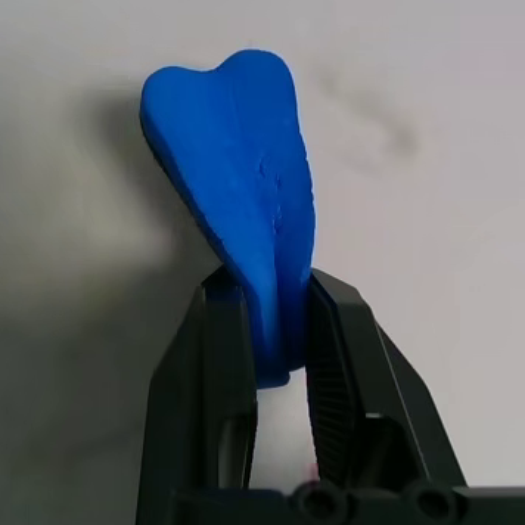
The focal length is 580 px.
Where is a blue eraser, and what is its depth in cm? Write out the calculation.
Location: (220, 126)
Endpoints: (210, 71), (279, 384)
Span in the image = √((279 − 210)² + (384 − 71)²) = 321 px
Real span ≈ 6.9 cm
Depth = focal length × real span / span in the image = 580 × 6.9 / 321 = 12.5 cm
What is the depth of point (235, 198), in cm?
12.3
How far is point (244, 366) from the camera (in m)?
0.091
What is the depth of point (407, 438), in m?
0.082
